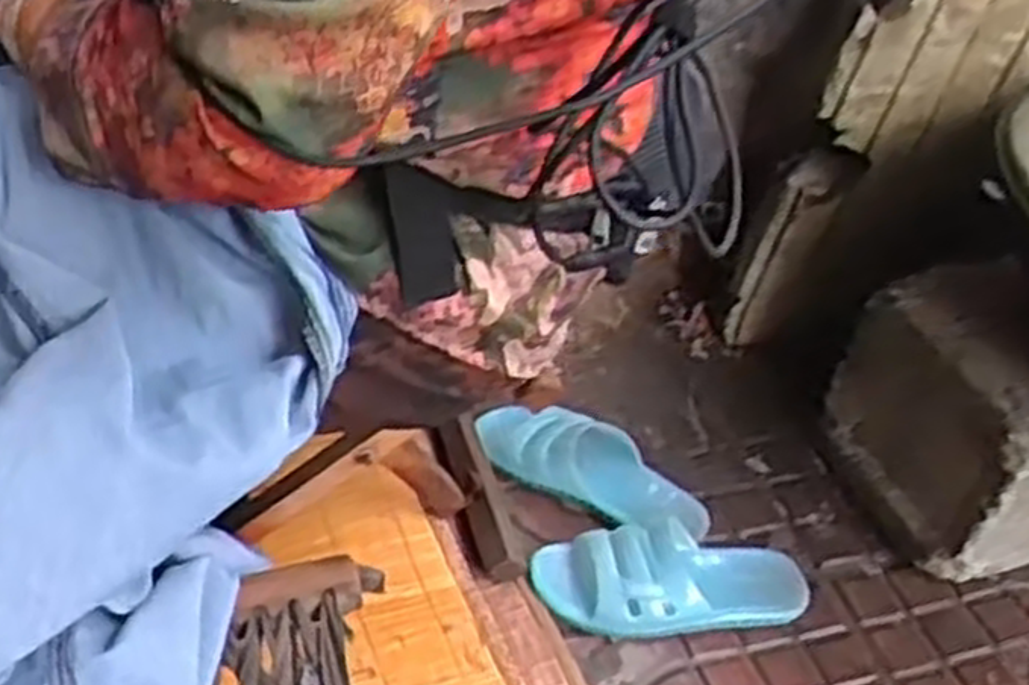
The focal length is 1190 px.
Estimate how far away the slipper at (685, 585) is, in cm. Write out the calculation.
Edges: (536, 590), (797, 565)
Actual size across the view ~ 22.1 cm
Size in pixels = sqrt((797 - 536)**2 + (590 - 565)**2) = 262 px
Depth = focal length * actual size / size in pixels = 1190 * 22.1 / 262 = 100.4 cm
